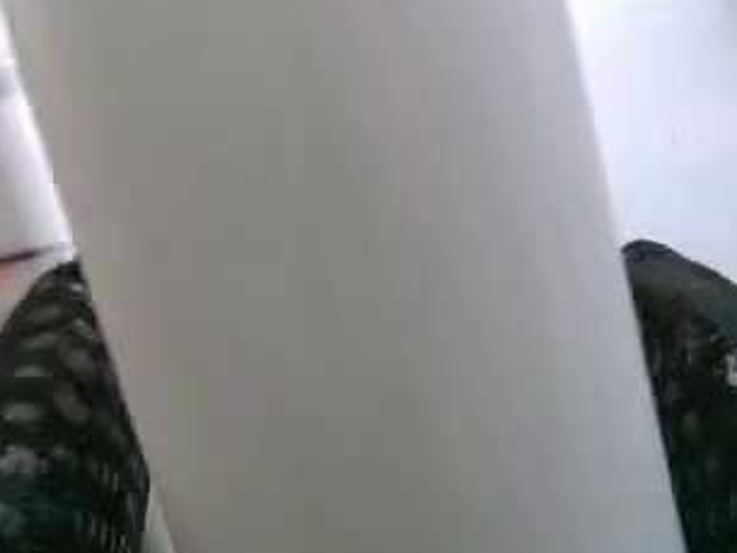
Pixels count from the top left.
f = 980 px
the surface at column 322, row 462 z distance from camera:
5.9 cm
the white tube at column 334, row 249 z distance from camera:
5.6 cm
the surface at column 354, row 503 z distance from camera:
5.9 cm
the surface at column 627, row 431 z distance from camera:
6.4 cm
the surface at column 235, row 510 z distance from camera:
6.1 cm
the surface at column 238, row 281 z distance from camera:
5.7 cm
